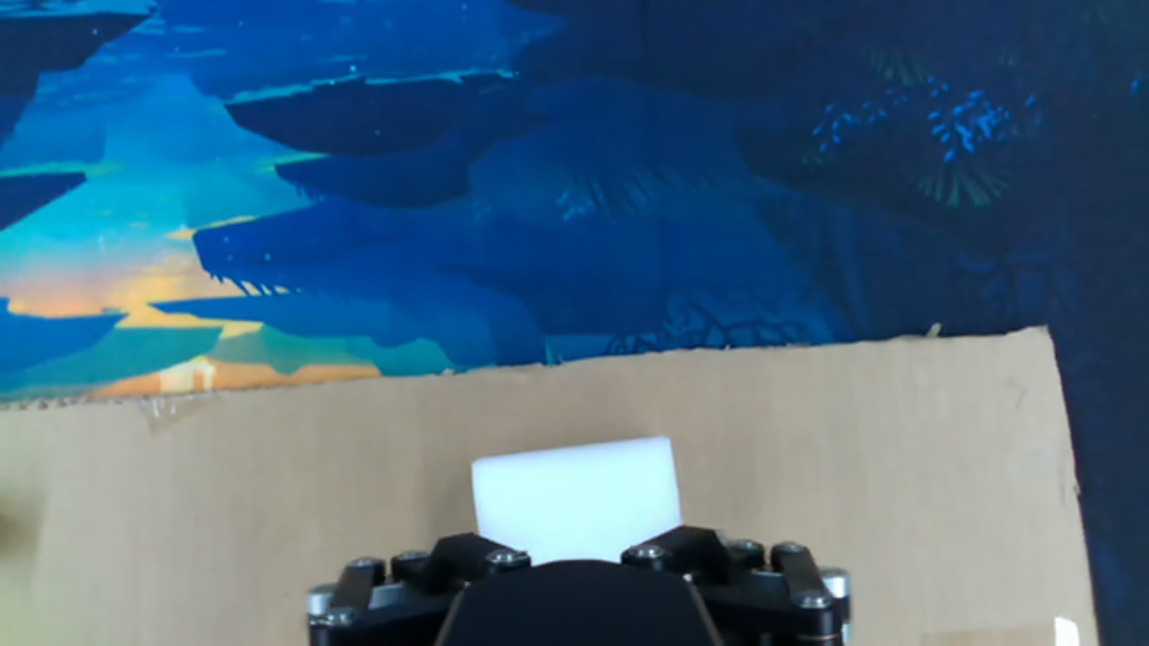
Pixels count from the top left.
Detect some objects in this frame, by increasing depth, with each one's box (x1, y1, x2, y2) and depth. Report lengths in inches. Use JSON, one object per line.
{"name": "white foam block", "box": [472, 438, 682, 563], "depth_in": 10.9}
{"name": "brown cardboard sheet", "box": [0, 330, 1097, 646], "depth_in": 12.1}

